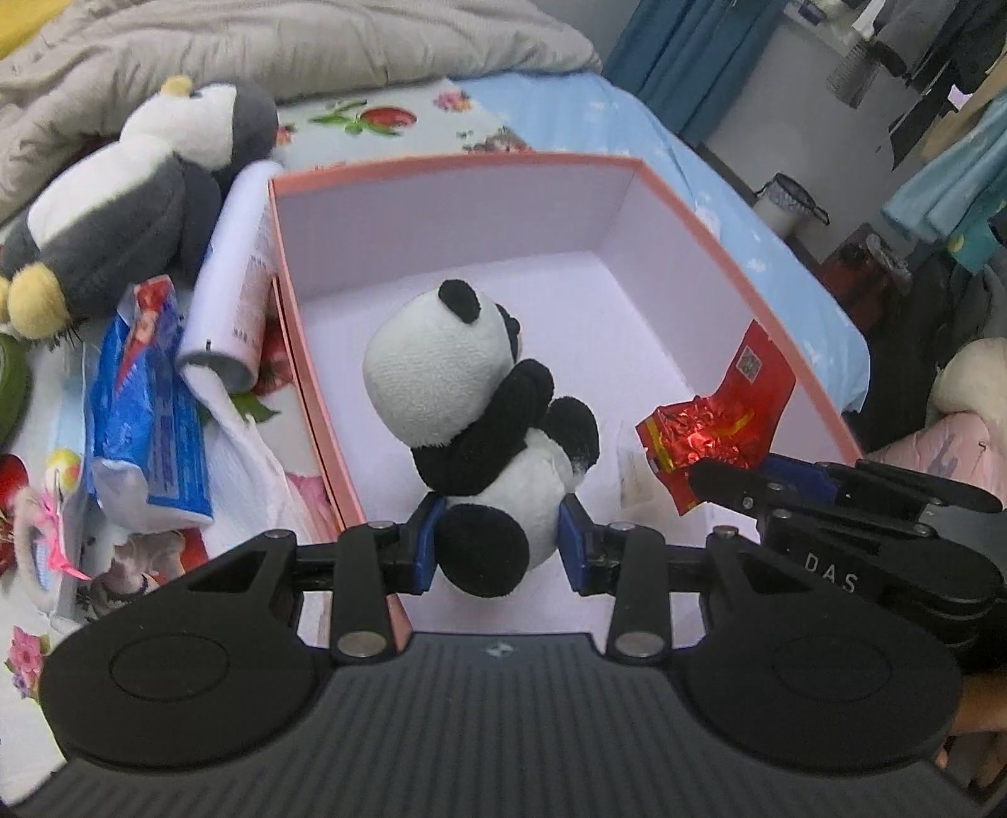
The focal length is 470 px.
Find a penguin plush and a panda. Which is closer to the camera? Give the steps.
Penguin plush: at (138, 206), depth ≈ 22.5 cm
Panda: at (480, 421), depth ≈ 14.5 cm
Compare the depths: 14.5 < 22.5
Closer: panda
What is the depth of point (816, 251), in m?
1.746
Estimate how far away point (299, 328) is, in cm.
19.3
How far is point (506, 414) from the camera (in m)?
0.144
